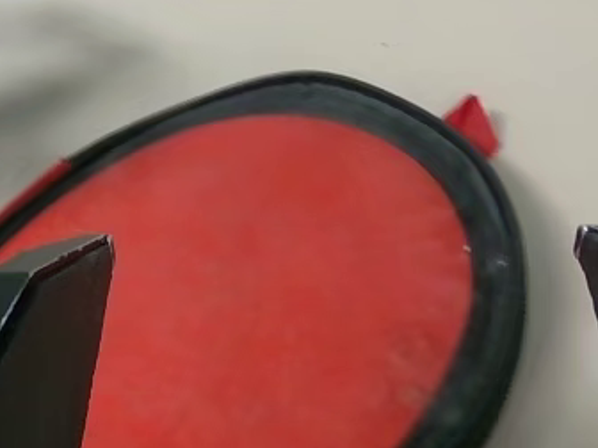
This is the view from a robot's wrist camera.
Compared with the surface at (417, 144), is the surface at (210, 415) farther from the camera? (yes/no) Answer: no
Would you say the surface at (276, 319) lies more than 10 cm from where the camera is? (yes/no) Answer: yes
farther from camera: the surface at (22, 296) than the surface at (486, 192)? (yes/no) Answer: no
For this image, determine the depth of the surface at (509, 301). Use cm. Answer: about 18.7 cm
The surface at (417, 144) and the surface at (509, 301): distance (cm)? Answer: about 6.5 cm
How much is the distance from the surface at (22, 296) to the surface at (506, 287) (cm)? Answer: about 14.5 cm
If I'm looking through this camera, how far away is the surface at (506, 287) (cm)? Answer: about 19.0 cm
